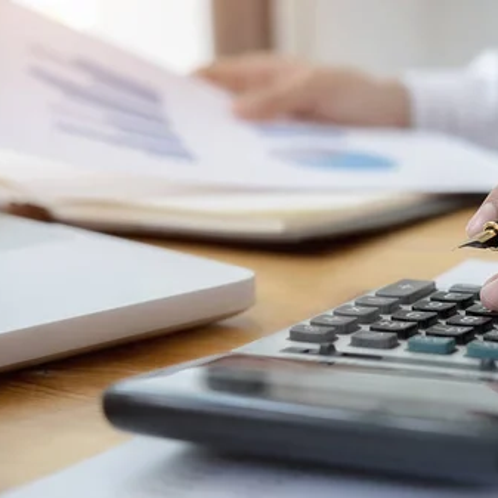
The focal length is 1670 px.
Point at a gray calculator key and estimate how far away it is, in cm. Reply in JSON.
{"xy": [408, 290], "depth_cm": 58.8}
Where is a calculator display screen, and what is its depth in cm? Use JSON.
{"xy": [373, 390], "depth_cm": 46.9}
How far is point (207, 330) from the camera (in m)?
0.620
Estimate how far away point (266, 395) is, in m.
0.466
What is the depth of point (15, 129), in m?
0.782
